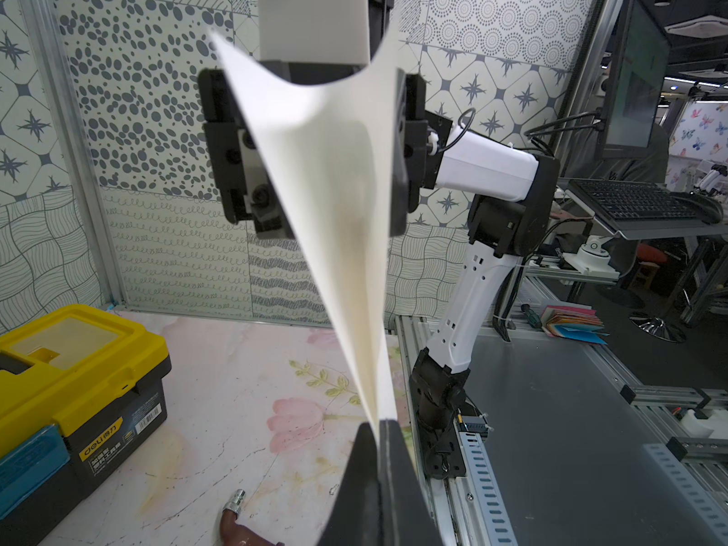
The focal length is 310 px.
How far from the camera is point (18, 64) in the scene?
56.1 cm

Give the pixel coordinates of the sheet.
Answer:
(339, 189)

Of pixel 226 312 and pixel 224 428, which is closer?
pixel 224 428

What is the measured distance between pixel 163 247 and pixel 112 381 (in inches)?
17.68

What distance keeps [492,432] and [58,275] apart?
37.04 inches

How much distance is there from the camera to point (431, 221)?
743 millimetres

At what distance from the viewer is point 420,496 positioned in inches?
2.61

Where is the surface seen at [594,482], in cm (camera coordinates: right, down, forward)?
(39.8, 33.7, 51.6)

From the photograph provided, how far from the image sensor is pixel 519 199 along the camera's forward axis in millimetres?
387

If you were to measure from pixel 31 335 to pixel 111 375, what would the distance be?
13.0 cm

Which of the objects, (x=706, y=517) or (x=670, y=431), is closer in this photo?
(x=706, y=517)

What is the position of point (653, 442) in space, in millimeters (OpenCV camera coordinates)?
(579, 315, 591)

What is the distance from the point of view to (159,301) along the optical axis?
0.85 metres

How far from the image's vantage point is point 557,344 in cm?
82.3

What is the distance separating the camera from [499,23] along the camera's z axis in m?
0.57

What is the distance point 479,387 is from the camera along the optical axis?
67.3cm

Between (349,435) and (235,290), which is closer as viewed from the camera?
(349,435)

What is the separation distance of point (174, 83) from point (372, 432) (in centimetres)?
76.9
